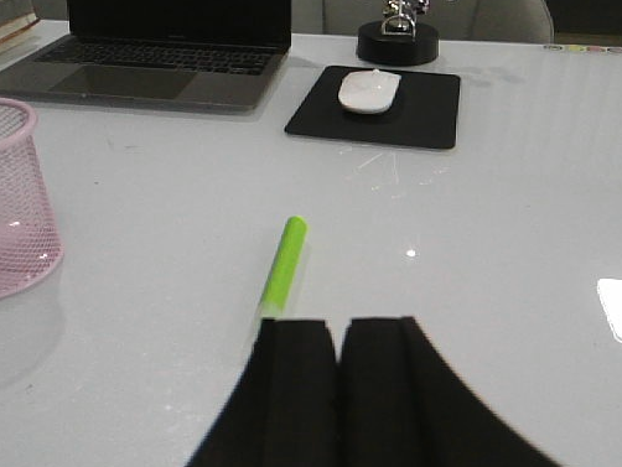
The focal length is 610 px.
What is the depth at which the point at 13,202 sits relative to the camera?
36.4 centimetres

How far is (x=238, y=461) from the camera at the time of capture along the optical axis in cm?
7.9

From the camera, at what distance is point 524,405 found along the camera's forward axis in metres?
0.313

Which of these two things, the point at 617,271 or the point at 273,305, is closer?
the point at 273,305

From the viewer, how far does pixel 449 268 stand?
1.333 ft

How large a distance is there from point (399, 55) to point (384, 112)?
15.7 centimetres

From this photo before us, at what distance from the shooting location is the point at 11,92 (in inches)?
25.55

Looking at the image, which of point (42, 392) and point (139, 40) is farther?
point (139, 40)

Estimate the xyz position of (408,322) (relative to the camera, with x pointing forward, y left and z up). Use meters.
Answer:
(0.113, -0.018, -0.016)

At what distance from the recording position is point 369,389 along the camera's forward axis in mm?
96

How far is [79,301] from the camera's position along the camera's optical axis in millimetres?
381

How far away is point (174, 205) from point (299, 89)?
0.873ft

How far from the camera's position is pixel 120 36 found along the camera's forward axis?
80.8cm

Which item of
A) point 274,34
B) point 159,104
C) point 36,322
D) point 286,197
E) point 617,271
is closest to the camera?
point 36,322

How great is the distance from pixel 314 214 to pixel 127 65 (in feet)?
1.245

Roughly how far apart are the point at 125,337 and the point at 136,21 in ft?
1.872

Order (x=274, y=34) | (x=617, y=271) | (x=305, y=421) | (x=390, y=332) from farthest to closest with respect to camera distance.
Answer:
(x=274, y=34)
(x=617, y=271)
(x=390, y=332)
(x=305, y=421)

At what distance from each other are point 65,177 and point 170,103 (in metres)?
0.158

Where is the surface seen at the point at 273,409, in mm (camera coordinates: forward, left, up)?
(91, 5, -25)

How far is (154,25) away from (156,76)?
15.1cm

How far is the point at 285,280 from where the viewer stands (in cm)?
37.6

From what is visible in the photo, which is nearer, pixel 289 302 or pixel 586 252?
pixel 289 302

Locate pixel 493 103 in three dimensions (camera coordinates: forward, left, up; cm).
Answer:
(64.7, -19.7, 14.0)
